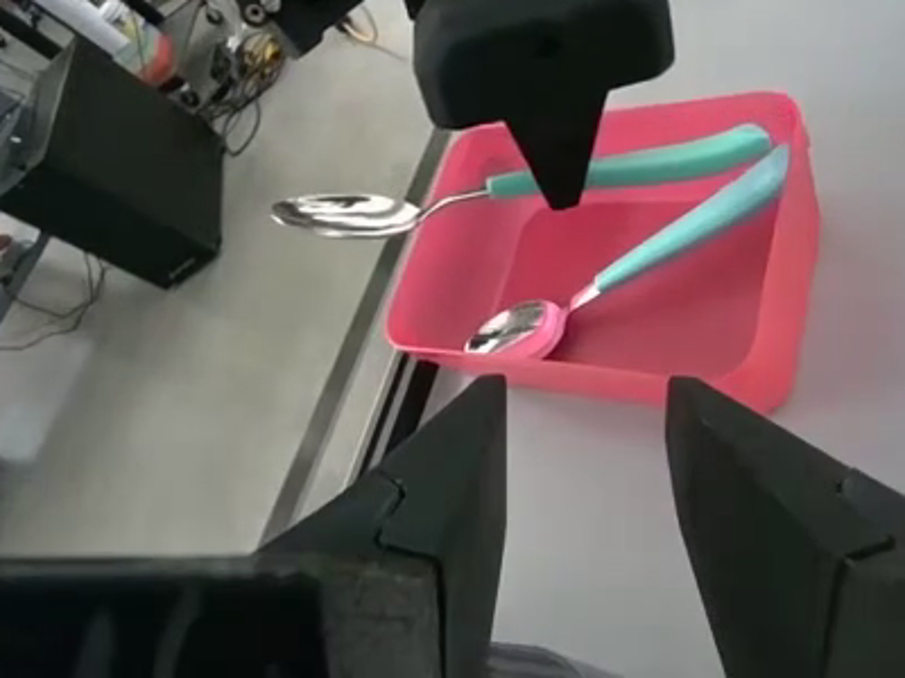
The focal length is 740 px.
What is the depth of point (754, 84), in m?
0.39
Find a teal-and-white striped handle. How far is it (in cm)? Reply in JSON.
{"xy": [745, 195], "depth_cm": 30.9}
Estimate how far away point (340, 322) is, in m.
1.95
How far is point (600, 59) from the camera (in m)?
0.17
